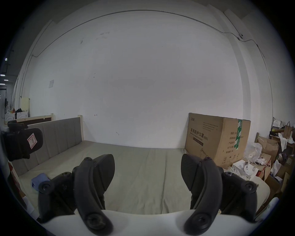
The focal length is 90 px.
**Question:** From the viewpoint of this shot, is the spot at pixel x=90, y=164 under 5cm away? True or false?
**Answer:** false

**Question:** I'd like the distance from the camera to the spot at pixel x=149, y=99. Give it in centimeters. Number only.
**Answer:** 106.0

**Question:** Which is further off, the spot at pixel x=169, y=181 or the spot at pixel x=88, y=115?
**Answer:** spot at pixel x=88, y=115

